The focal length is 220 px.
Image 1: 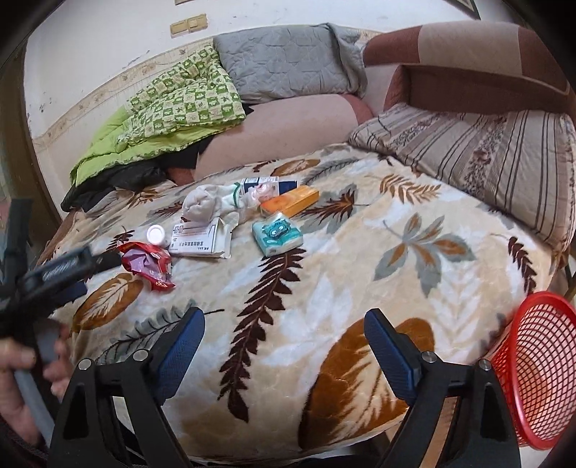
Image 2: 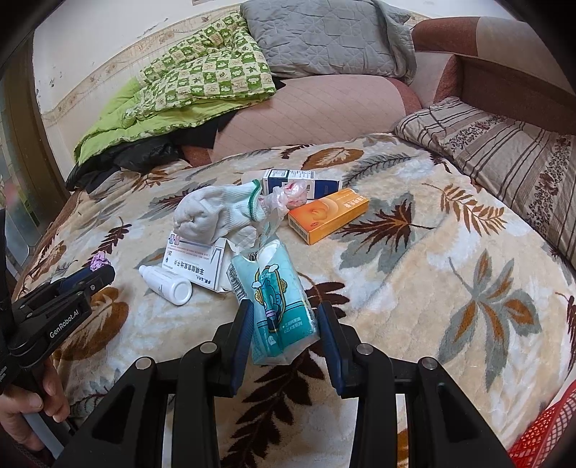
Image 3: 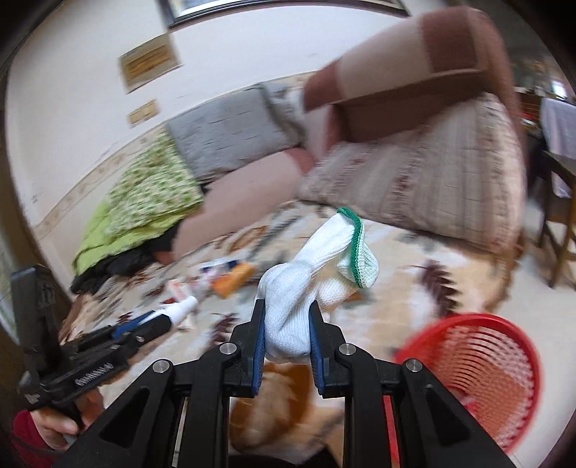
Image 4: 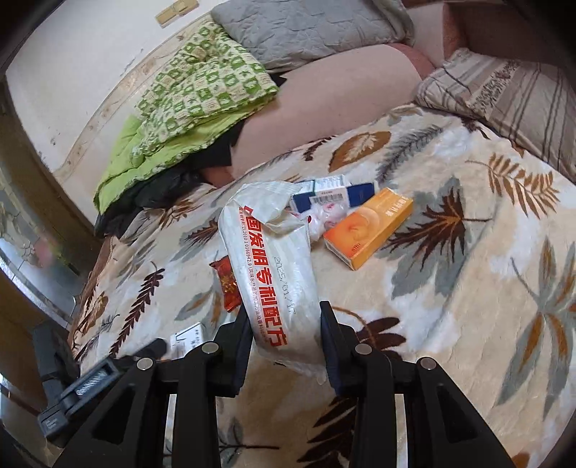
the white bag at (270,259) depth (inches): 4.5
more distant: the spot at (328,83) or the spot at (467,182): spot at (328,83)
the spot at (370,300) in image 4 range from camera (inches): 7.3
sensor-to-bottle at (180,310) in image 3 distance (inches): 8.2
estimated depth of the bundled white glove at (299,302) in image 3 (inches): 4.6
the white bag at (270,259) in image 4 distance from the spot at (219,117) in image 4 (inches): 20.8
